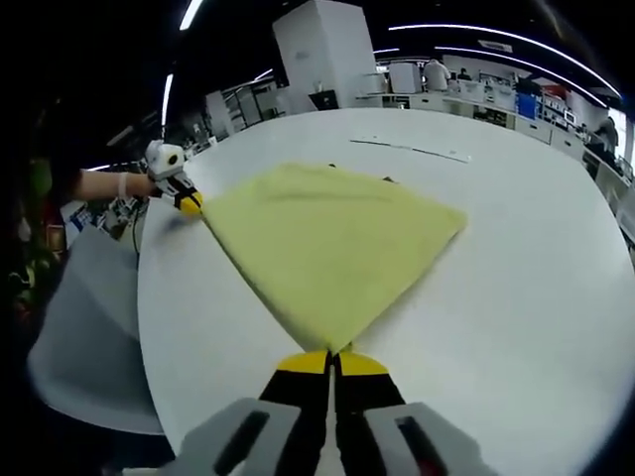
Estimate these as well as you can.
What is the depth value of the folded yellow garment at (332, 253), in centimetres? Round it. Roughly 18 centimetres.
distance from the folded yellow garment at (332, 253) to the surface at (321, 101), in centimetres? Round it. My estimate is 282 centimetres.
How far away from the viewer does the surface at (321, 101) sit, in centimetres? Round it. I'd say 220 centimetres.
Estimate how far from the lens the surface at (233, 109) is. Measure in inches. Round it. It's roughly 181 inches from the lens.
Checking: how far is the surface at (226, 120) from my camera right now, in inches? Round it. That's 184 inches.
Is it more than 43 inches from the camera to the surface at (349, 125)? no
